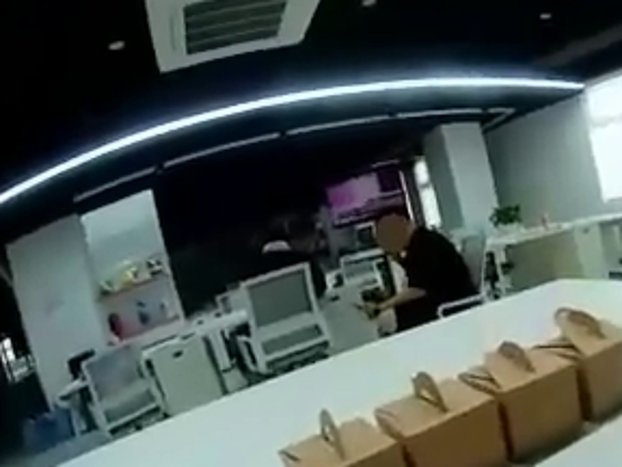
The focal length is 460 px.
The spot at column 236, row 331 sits 3.08 m from the camera.
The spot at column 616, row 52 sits 4.03 m from the camera.
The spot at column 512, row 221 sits 4.50 m from the camera.
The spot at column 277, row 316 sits 2.73 m from the camera.
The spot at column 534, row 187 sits 5.89 m from the camera.
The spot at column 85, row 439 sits 3.23 m from the camera.
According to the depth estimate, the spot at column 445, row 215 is 6.11 m from the camera.
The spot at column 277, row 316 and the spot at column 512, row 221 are 2.98 m apart.
